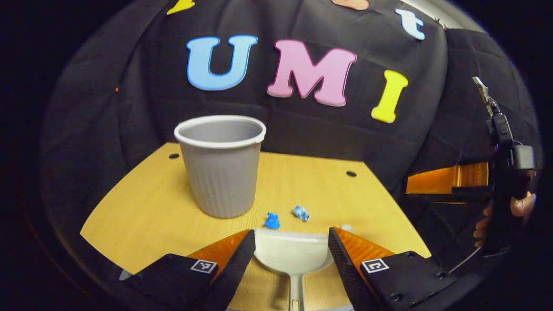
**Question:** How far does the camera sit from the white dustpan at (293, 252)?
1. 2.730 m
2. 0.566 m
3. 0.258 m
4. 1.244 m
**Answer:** 3.

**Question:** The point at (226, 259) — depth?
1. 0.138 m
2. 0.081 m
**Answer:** 2.

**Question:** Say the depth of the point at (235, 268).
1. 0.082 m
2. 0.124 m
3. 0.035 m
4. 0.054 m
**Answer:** 1.

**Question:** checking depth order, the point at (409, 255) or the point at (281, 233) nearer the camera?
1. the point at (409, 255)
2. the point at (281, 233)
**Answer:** 1.

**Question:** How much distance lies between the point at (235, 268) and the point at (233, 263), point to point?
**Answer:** 0.006 m

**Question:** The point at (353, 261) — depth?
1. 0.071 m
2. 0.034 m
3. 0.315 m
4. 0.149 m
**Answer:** 1.

